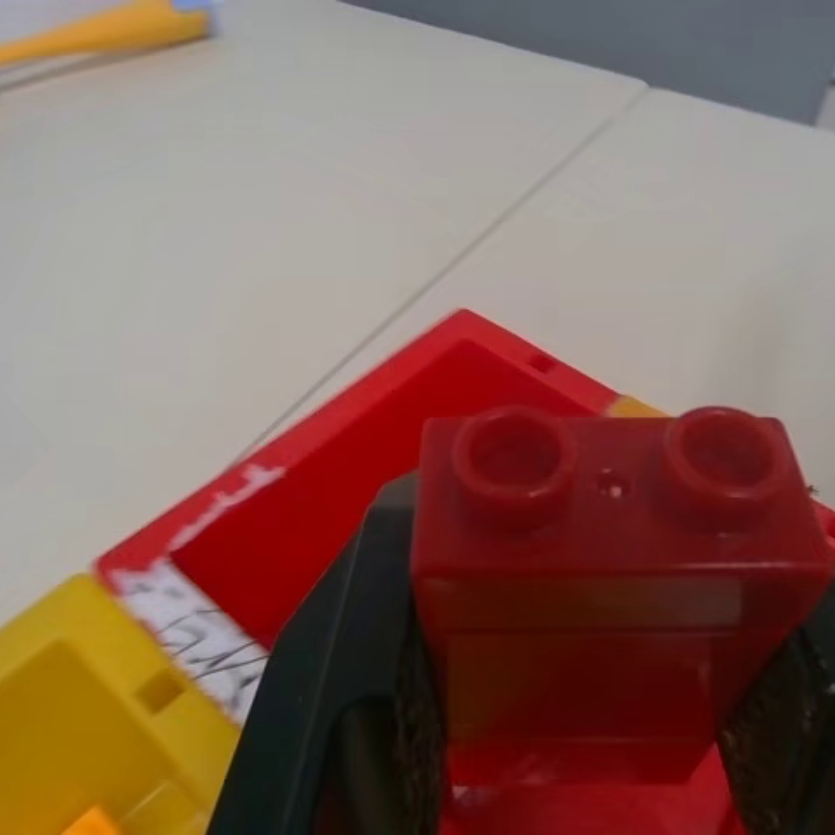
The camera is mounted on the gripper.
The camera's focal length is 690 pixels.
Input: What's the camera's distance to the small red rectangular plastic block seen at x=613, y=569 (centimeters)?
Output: 6.0
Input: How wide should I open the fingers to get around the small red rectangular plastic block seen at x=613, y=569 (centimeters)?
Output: 3.7
